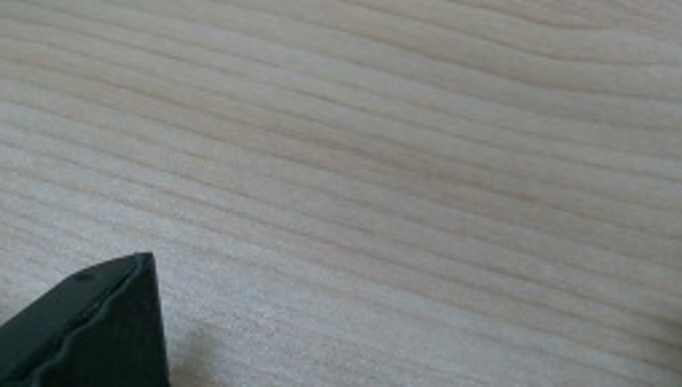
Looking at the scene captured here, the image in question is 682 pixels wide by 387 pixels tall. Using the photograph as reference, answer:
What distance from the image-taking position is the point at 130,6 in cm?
14.5

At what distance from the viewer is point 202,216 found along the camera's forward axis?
0.369 ft

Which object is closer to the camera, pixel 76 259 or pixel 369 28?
pixel 76 259

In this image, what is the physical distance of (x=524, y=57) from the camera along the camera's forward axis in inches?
5.04

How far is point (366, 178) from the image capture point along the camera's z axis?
0.114m

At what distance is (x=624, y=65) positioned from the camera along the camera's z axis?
0.410 feet

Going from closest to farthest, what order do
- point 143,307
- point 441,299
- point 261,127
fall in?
point 143,307
point 441,299
point 261,127

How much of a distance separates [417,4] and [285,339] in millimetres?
84

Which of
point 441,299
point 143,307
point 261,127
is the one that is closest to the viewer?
point 143,307

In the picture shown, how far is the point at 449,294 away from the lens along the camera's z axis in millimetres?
100

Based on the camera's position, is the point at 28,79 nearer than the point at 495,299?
No

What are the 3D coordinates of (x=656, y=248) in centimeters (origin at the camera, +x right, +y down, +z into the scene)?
(5.8, 1.0, 10.2)

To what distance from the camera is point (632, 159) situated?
0.112m

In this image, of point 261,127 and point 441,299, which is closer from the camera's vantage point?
point 441,299

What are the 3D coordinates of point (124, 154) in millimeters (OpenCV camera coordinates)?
(-43, -8, 122)

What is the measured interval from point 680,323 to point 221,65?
0.345 ft

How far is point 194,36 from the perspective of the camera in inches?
5.44

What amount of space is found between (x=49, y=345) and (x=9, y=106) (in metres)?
0.085

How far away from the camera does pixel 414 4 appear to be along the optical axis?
0.456 ft

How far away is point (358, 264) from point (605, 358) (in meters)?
0.045

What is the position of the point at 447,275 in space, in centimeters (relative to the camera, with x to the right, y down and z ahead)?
(1.9, 1.5, 10.2)

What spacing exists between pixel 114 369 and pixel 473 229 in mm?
65
